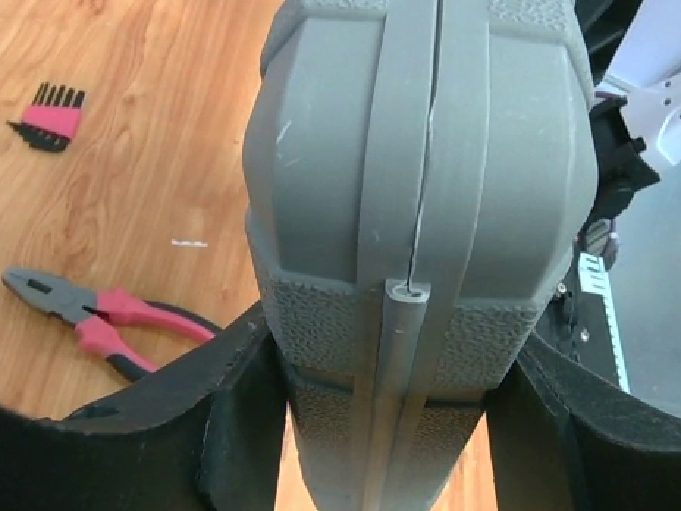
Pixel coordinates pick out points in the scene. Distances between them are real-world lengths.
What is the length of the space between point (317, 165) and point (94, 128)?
1.450ft

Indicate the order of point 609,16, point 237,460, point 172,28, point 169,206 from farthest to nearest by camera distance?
1. point 172,28
2. point 169,206
3. point 609,16
4. point 237,460

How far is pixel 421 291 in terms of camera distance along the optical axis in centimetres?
7.1

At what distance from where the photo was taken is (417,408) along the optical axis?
0.322 ft

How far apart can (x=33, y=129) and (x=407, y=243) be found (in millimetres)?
441

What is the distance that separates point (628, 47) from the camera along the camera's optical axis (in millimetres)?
758

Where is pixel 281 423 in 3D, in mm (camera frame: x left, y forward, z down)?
(12, 120, 34)

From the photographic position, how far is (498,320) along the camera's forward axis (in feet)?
0.25

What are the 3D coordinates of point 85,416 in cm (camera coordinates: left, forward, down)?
(3.2, 7.5, 2.0)

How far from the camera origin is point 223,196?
1.545 ft

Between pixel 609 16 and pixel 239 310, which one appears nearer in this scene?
pixel 609 16

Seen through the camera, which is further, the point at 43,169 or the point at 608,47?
the point at 43,169

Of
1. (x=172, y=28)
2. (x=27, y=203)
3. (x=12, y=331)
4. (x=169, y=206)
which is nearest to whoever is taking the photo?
(x=12, y=331)

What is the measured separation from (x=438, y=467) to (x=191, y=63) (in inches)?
18.78

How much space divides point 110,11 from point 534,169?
21.31 inches

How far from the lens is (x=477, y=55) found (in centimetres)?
6.7

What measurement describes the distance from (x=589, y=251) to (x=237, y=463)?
0.60 m

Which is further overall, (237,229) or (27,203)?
(237,229)

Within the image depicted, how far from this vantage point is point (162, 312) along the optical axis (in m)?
0.39

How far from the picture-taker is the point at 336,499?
0.15 m

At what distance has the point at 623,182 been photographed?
0.48m

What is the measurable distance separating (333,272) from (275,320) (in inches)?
0.71

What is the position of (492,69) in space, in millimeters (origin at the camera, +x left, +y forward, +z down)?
(-18, 67, -22)
